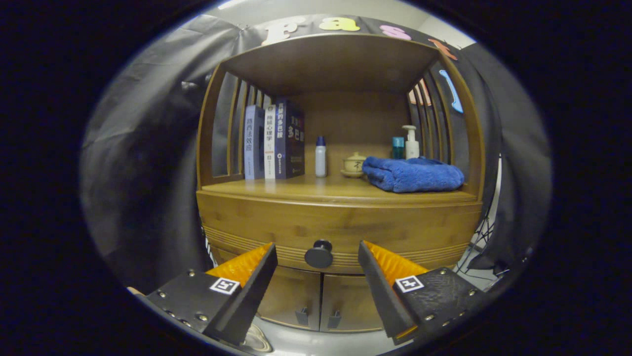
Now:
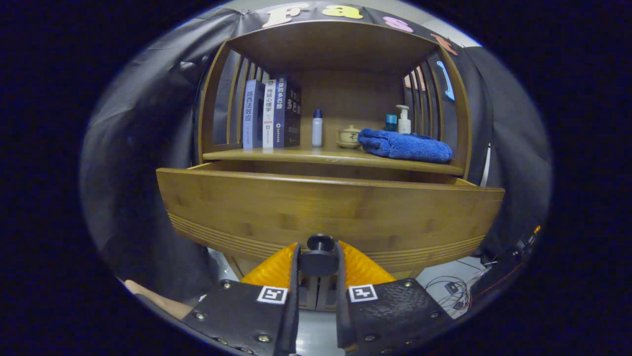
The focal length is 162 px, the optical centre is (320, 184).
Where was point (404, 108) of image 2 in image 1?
[410, 128]
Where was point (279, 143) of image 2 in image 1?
[281, 175]
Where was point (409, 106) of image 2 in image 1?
[416, 124]
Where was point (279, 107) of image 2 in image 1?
[280, 135]
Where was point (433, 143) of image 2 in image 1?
[443, 169]
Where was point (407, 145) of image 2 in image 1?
[413, 177]
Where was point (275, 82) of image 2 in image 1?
[275, 108]
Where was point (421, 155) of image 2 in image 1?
[430, 185]
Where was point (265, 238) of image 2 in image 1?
hidden
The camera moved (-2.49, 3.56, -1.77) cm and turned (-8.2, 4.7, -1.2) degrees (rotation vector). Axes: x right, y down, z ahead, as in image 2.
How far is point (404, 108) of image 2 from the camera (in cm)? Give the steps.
In image 1: (410, 128)
Lens distortion: too large to triangulate
Estimated depth ≈ 41.8 cm
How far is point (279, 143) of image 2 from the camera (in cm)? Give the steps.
In image 1: (281, 175)
Lens distortion: too large to triangulate
Estimated depth ≈ 43.9 cm
